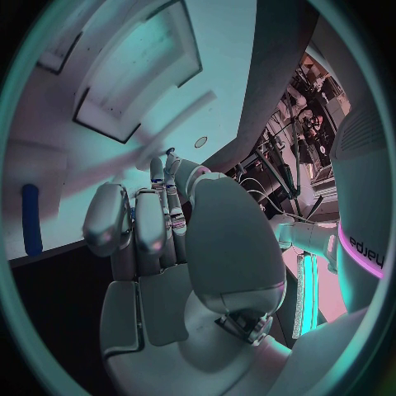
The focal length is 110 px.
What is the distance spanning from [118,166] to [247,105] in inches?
8.10

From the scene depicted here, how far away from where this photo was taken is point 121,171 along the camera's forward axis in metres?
0.11

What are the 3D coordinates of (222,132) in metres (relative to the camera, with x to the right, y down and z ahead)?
(0.050, -0.095, 0.186)

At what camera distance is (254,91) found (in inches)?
5.06

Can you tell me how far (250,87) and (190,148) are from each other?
116 millimetres

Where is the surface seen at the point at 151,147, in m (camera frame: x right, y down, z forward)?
(-0.048, -0.044, 0.113)

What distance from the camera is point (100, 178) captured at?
3.82 inches

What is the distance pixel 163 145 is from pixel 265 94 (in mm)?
196

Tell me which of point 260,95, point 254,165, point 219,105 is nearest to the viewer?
point 219,105

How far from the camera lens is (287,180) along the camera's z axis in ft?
1.79

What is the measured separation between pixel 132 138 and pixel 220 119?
0.12m

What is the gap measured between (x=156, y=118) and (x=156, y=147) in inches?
1.15

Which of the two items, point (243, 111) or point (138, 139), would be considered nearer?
point (138, 139)

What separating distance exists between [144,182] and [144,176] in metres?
0.01

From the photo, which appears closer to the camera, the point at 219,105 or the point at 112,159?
the point at 112,159

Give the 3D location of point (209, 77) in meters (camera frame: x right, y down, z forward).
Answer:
(0.013, -0.088, 0.079)

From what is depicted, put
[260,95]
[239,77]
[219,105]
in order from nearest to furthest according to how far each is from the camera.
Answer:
[239,77] < [219,105] < [260,95]

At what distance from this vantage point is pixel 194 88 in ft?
0.27

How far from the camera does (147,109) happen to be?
62 millimetres

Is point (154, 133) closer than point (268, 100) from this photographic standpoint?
Yes

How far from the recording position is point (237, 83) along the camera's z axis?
0.10 metres

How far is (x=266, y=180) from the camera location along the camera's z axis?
1295mm

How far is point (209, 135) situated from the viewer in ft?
0.54
